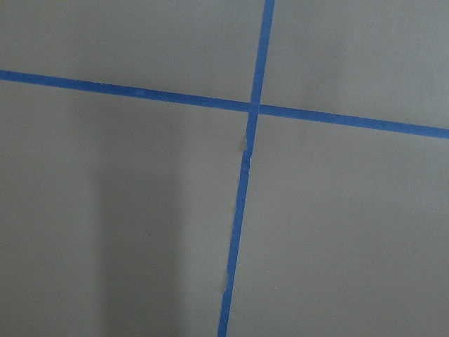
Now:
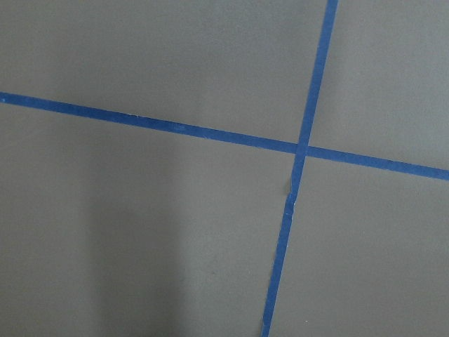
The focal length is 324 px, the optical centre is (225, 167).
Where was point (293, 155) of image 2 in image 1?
[246, 113]
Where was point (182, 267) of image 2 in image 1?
[149, 222]
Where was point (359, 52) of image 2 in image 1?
[303, 13]
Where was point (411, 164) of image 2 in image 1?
[359, 118]
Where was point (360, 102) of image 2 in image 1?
[307, 60]
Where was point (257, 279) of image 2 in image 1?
[220, 232]
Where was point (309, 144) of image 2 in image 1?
[261, 102]
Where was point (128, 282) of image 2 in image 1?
[100, 239]
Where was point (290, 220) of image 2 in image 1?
[247, 175]
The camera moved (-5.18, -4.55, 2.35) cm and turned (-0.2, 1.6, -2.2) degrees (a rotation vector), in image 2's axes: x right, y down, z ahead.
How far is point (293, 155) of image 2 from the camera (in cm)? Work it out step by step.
Same point in image 1: (246, 113)
Lens distortion: small
Without the rotation = (246, 113) rotated by (0.2, -1.6, 2.2) degrees = (239, 113)
Disparity in x = 239 − 293 = -54 px
Pixels from centre = 239 − 225 = 14 px
Depth = (focal length × move right − pixels from centre × move ahead) / disparity = (324 × (-5.18) − 14 × 2.35) / (-54) = (-1678.32 − 32.9) / (-54) = -1711.22 / (-54) = 31.7 cm
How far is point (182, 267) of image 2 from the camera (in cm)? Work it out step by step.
Same point in image 1: (149, 222)
Lens distortion: small
Without the rotation = (149, 222) rotated by (0.2, -1.6, 2.2) degrees = (137, 218)
Disparity in y = 218 − 267 = -49 px
Pixels from centre = 218 − 167 = 51 px
Depth = (focal length × move down − pixels from centre × move ahead) / disparity = (324 × (-4.55) − 51 × 2.35) / (-49) = (-1474.2 − 119.85) / (-49) = -1594.05 / (-49) = 32.5 cm
